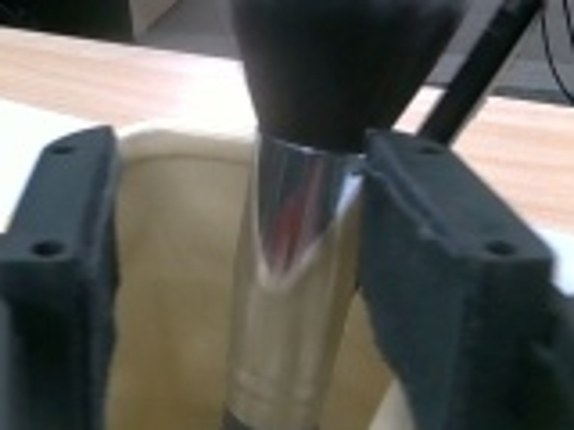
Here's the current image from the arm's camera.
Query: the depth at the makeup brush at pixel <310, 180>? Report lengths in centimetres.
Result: 10.8
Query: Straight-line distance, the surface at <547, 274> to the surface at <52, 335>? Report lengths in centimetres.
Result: 4.7
